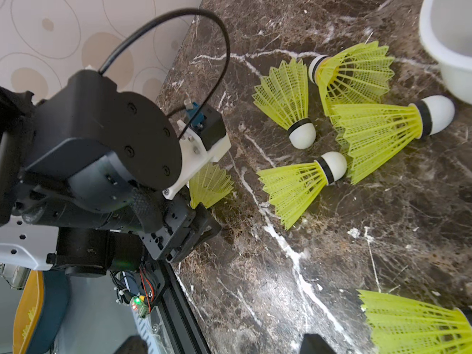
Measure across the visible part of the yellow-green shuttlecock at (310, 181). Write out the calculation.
Real span ~ 7.7 cm
Opposite edges: (269, 202), (346, 165)
Apparent span = sqrt((346 - 269)**2 + (202 - 165)**2) = 85 px
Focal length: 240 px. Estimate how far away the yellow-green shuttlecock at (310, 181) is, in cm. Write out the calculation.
Depth = focal length * real span / apparent span = 240 * 7.7 / 85 = 21.7 cm
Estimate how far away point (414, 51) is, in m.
0.21
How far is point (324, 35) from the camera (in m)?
0.28
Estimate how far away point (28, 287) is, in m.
0.72
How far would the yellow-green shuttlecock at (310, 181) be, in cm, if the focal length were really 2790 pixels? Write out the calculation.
Depth = focal length * real span / apparent span = 2790 * 7.7 / 85 = 252.7 cm
